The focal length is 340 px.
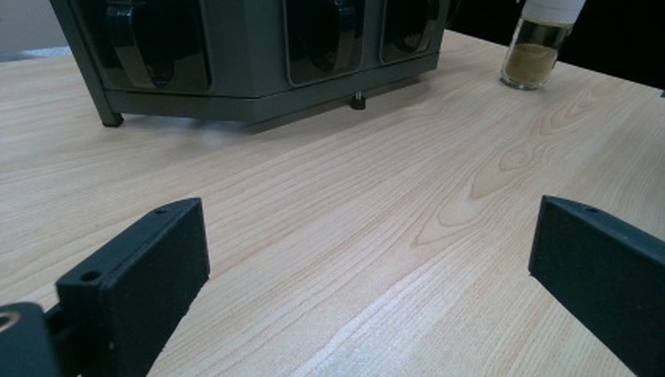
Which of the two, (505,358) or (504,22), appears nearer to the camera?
(505,358)

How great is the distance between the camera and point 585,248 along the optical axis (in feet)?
0.26

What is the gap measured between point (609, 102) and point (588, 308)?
0.50m

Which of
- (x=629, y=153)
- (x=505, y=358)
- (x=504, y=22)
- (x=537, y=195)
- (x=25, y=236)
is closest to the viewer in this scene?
(x=505, y=358)

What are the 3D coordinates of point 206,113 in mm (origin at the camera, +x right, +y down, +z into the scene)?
(-112, -67, 300)

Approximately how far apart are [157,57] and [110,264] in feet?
0.78

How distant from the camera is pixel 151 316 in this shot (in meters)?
0.07

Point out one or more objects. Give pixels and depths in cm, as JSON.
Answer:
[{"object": "rack", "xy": [236, 71], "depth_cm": 27.3}]

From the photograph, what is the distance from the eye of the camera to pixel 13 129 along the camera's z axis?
30.5cm

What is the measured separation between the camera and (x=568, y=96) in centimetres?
45.4

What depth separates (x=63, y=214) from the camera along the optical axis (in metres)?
0.23

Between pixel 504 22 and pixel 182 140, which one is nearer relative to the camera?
pixel 182 140

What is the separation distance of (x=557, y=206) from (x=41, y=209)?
0.29 metres

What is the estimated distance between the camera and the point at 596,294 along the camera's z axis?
0.08 meters

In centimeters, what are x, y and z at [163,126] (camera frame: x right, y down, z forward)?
(-16.2, -6.0, 32.6)

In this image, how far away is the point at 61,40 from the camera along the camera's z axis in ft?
4.21

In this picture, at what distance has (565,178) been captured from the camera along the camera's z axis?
29.4cm

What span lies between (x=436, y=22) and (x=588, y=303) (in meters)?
0.38
